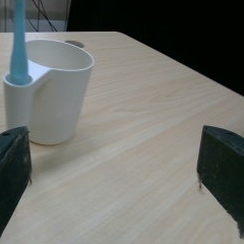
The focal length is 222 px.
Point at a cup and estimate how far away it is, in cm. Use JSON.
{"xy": [55, 91], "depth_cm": 20.4}
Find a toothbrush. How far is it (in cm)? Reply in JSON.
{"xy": [18, 46], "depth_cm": 14.1}
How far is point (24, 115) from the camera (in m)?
0.176
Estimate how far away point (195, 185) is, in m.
0.259
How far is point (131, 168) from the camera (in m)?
0.255
